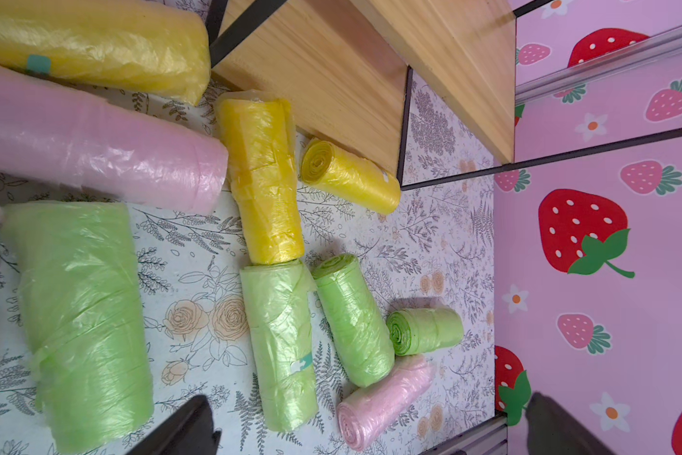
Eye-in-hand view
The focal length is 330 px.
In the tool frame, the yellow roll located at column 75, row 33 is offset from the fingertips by 18.2 centimetres to the left, 9.5 centimetres up and 16.2 centimetres forward.
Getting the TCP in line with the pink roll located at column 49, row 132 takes 18.5 centimetres to the left and 4.7 centimetres up.
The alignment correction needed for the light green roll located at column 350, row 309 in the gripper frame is 2.7 centimetres to the left and 14.3 centimetres down.
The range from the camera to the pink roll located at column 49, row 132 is 18.5 centimetres.
